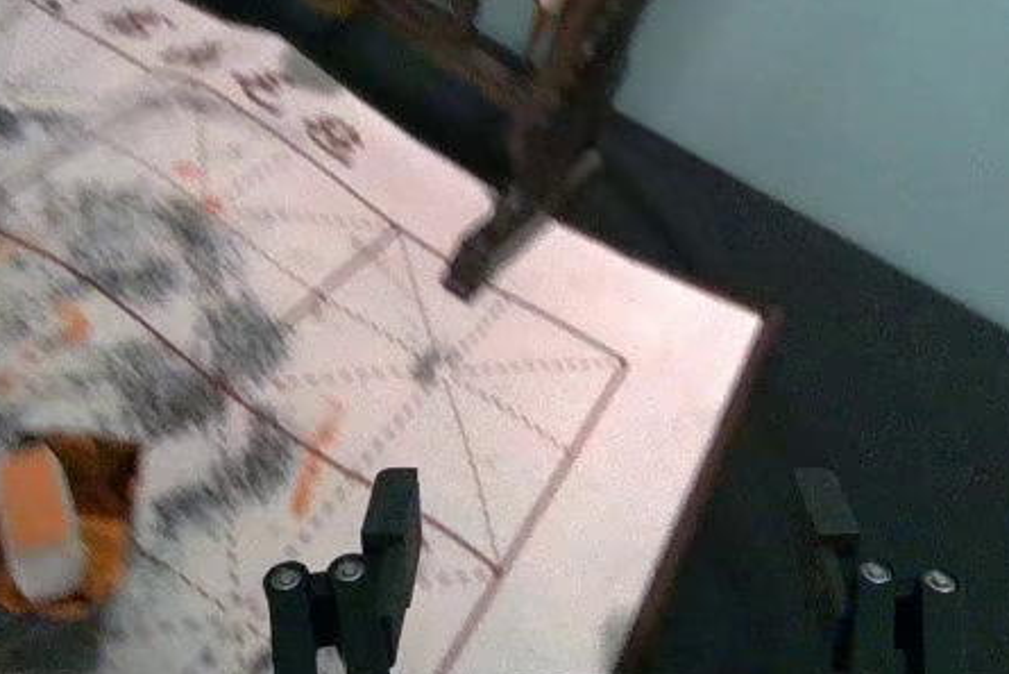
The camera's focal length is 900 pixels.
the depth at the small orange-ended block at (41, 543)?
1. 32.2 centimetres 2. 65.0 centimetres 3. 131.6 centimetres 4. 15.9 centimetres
4
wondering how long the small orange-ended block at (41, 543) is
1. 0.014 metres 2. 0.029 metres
2
